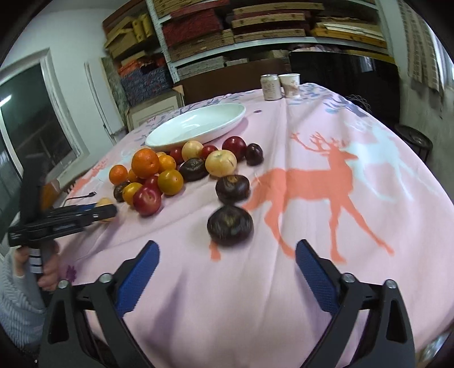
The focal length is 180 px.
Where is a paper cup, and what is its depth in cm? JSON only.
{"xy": [289, 81], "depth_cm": 45.7}
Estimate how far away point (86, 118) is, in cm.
102.1
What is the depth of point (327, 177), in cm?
18.9
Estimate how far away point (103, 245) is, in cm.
19.8
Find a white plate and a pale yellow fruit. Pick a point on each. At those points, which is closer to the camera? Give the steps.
White plate: at (204, 124), depth ≈ 43.8 cm
Pale yellow fruit: at (220, 162), depth ≈ 23.0 cm
Compare the depths: 23.0 < 43.8
Closer to the camera: pale yellow fruit
